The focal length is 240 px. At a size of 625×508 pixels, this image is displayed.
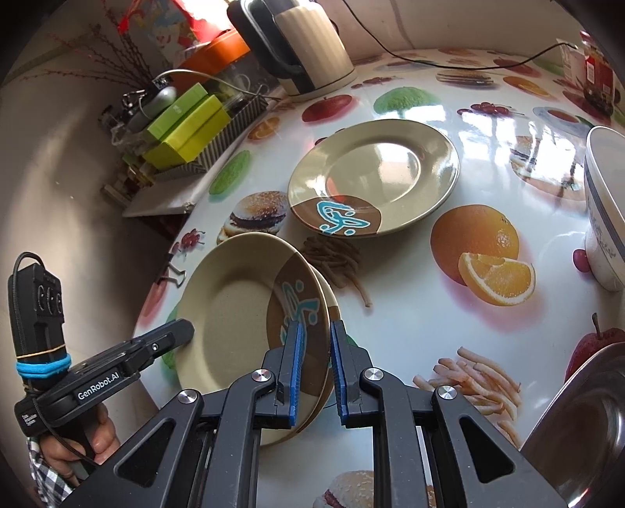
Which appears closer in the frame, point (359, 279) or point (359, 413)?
point (359, 413)

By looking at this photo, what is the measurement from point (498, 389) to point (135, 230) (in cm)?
117.3

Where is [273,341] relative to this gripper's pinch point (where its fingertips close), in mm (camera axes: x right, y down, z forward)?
(-24, 9, 10)

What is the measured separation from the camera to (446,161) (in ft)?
0.49

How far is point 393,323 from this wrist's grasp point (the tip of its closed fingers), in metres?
0.05

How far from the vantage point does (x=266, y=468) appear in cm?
12.0

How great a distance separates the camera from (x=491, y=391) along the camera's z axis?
3.51 inches

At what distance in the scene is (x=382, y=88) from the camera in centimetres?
27.6

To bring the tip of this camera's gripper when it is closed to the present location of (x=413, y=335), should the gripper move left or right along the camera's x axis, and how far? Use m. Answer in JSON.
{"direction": "right", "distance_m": 0.058}

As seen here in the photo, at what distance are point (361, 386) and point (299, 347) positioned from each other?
3.3cm

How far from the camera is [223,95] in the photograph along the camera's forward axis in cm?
43.9

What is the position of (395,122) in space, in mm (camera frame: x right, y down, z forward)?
(82, -141, 196)

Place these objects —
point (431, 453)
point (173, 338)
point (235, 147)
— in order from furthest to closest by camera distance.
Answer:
point (235, 147)
point (173, 338)
point (431, 453)

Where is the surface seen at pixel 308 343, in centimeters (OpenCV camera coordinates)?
(-0.2, 4.0, 11.8)

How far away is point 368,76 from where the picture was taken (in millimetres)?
322

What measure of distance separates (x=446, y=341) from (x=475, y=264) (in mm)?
52

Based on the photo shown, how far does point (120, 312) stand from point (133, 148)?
700 mm

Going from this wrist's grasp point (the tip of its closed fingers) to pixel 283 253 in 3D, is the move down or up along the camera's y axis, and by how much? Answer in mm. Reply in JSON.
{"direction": "up", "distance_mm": 44}

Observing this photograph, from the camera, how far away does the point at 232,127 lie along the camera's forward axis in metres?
0.41

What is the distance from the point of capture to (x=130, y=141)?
0.54m

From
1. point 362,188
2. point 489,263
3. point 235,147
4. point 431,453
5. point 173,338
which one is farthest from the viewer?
point 235,147

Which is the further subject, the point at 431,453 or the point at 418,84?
the point at 418,84

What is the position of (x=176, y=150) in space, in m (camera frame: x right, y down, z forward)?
(-0.261, -0.221, 0.370)

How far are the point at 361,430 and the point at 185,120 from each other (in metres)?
0.53

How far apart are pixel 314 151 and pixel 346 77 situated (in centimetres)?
24.5

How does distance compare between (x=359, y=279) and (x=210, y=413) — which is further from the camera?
(x=359, y=279)

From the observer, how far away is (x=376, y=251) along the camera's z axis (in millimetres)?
164
